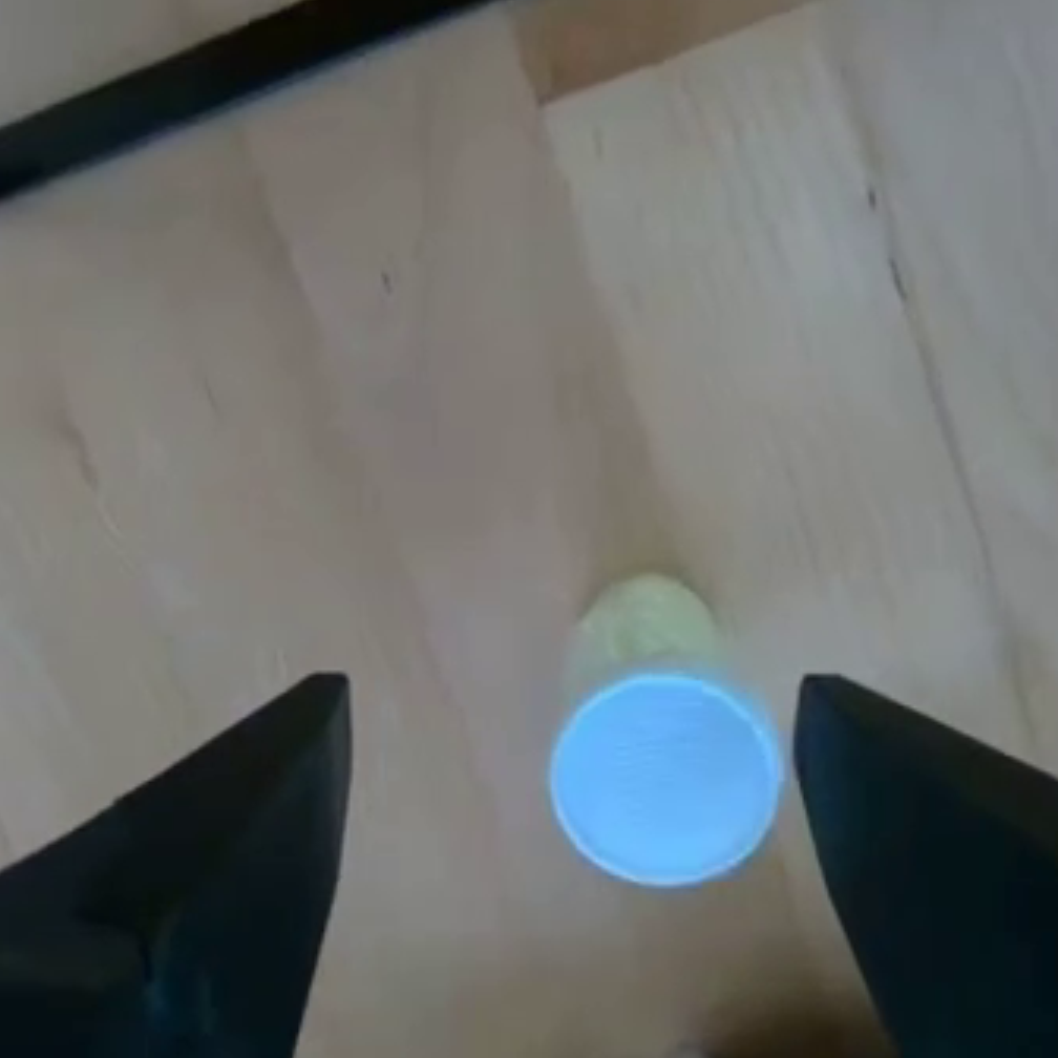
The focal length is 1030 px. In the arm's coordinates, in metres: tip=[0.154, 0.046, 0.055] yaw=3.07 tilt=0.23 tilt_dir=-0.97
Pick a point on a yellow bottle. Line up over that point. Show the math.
Yellow bottle: pixel (659, 763)
Where the gripper would land: (601, 686)
Error right in the image ≈ 0.007 m
Error up in the image ≈ -0.009 m
Image right, in the arm's axes = (cos(yaw), sin(yaw)) = (cos(3.07), sin(3.07)) = (-0.997, 0.072)
Image up, in the arm's axes = (-sin(yaw), cos(yaw)) = (-0.072, -0.997)
Move = error right × image right + error up × image up = 0.007 × (-0.997, 0.072) + (-0.009) × (-0.072, -0.997) = (-0.006, 0.009) m
Target = tip + move = (0.154, 0.046) + (-0.006, 0.009) = (0.148, 0.055) m
Distance to move = √((-0.006)² + 0.009²) = 0.011 m
Already lined up (within 0.02 m)? 0.011 < 0.02, so yes
